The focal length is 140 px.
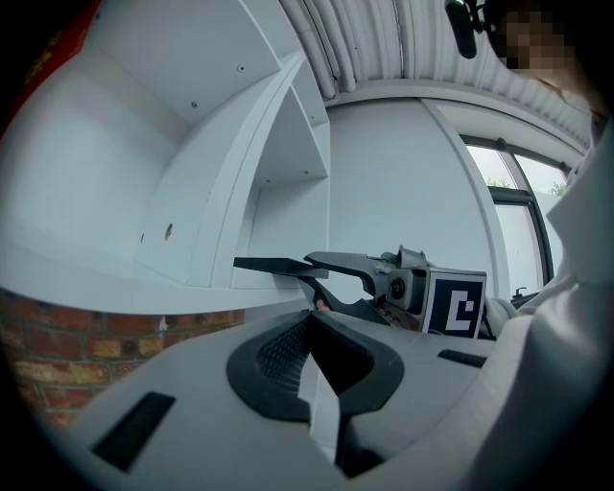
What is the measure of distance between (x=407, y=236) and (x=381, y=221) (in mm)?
146

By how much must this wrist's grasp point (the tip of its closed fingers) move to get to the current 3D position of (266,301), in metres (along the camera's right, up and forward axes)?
(-0.047, -0.001, 0.018)

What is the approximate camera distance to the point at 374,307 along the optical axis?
0.156m

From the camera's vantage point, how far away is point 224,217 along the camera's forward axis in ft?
0.291

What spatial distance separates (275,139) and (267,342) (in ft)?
1.219

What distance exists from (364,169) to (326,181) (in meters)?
0.546

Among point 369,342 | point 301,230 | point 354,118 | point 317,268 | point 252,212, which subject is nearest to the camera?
point 369,342

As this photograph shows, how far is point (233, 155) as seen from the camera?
0.307 ft

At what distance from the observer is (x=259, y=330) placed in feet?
0.250

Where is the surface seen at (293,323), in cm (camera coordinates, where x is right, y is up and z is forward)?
(-1.0, -5.2, 8.8)

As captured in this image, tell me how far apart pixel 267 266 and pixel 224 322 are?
0.404 m

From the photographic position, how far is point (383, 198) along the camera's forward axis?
0.704 m

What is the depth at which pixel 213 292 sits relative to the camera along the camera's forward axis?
77 millimetres

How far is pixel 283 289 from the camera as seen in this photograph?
0.514 feet

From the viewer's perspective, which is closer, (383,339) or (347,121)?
(383,339)

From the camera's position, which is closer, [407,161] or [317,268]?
[317,268]

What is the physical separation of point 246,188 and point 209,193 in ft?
0.104

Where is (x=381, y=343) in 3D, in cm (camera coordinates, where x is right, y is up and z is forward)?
(3.7, -5.0, 6.0)

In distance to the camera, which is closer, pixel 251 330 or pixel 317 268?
pixel 251 330

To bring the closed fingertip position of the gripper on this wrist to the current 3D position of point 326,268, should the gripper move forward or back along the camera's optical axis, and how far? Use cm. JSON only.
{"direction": "forward", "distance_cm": 6.1}

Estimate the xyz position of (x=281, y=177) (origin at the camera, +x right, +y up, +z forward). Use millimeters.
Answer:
(-82, 203, 422)

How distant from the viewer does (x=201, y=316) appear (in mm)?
324

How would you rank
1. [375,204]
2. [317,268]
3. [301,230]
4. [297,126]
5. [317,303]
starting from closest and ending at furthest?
[317,303], [317,268], [297,126], [301,230], [375,204]

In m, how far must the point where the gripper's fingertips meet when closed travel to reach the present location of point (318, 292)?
0.055

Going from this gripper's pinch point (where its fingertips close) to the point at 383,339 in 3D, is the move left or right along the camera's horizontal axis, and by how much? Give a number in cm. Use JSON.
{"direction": "right", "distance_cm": 3.2}

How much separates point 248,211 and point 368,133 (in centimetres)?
102.6

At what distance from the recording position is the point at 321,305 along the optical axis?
6.24 inches
